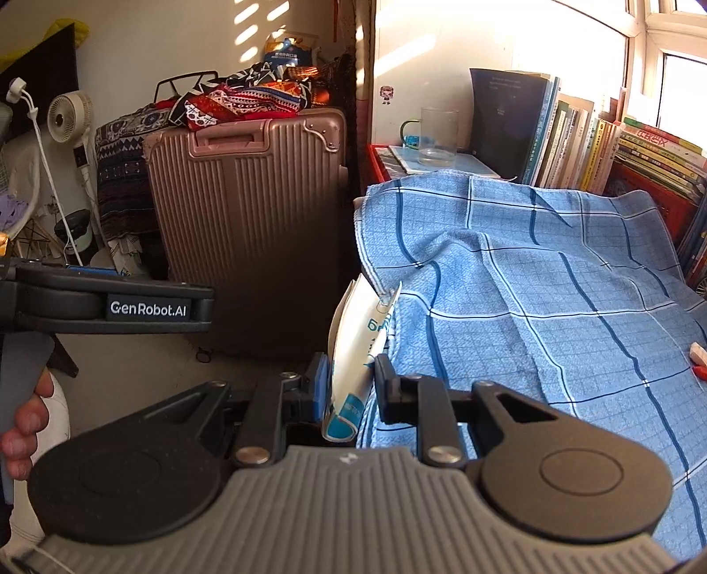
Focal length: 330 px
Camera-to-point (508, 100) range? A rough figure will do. approx. 484 mm
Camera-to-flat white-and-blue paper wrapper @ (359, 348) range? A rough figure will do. approx. 158 mm
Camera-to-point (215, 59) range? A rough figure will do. approx. 1150 mm
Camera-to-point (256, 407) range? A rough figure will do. approx. 77 mm
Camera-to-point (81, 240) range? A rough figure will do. approx. 1414 mm
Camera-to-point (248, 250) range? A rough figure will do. approx. 779 mm
